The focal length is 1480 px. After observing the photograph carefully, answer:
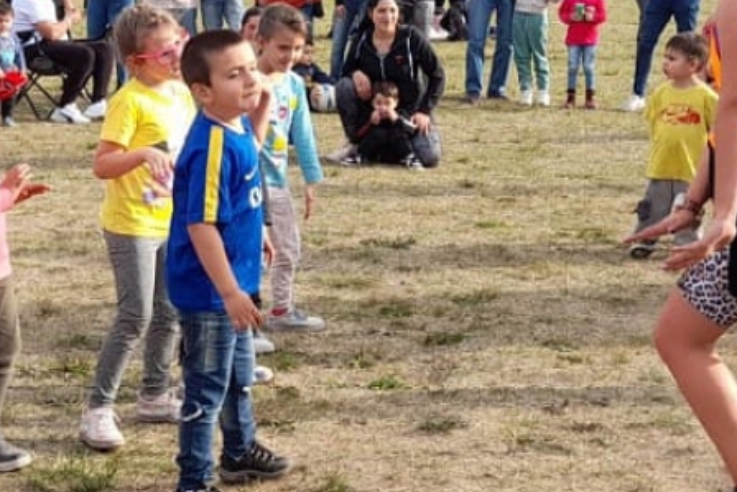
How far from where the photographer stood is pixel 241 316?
13.6 feet

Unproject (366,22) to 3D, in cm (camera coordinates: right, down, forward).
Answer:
(-2, -163, 1074)

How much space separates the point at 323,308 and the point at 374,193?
9.15 ft

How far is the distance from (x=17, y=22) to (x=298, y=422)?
8186 millimetres

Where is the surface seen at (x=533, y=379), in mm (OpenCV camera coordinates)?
(656, 530, 5929)

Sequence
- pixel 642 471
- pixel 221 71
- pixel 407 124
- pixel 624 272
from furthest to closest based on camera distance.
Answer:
1. pixel 407 124
2. pixel 624 272
3. pixel 642 471
4. pixel 221 71

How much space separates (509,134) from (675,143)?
4365mm

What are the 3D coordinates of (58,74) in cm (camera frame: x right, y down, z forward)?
(-270, -149, 1272)

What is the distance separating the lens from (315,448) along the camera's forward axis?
5.14 m

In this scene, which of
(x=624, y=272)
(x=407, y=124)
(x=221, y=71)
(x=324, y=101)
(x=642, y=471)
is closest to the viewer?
(x=221, y=71)

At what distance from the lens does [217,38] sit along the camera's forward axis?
14.0ft

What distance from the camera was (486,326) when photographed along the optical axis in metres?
6.67

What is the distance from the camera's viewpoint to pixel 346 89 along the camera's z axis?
10383 mm

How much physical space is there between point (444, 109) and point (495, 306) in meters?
6.32

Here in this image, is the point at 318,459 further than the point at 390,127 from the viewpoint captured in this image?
No

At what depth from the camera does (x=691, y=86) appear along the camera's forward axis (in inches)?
295

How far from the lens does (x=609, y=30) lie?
20.5 metres

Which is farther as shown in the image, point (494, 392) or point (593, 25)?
point (593, 25)

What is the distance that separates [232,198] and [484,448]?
4.85 feet

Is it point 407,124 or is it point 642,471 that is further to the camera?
point 407,124

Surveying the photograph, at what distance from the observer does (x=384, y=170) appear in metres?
10.4

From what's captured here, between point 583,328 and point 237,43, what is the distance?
9.53 ft

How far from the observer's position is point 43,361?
608cm
